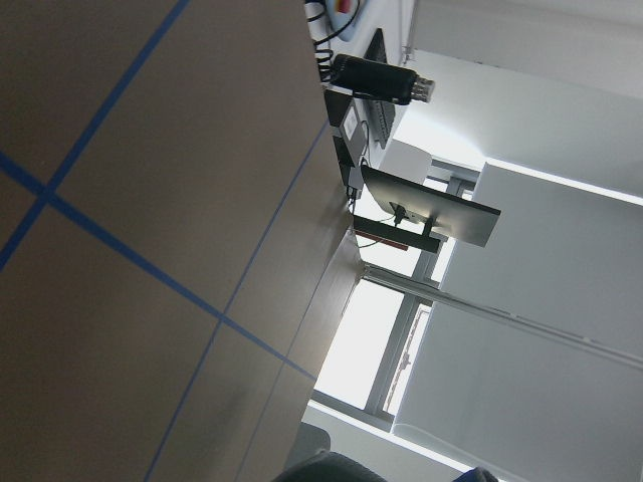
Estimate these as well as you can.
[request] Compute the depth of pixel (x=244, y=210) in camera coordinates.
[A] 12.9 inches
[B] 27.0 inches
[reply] B
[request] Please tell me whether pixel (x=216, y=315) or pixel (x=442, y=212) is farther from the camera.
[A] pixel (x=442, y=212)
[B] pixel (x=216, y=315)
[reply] A
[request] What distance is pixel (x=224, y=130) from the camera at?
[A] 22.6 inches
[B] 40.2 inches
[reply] A
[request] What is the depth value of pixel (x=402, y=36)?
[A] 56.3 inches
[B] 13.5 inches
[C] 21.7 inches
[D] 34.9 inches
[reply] A
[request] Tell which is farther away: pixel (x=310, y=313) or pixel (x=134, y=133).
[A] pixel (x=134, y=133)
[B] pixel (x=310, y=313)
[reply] B
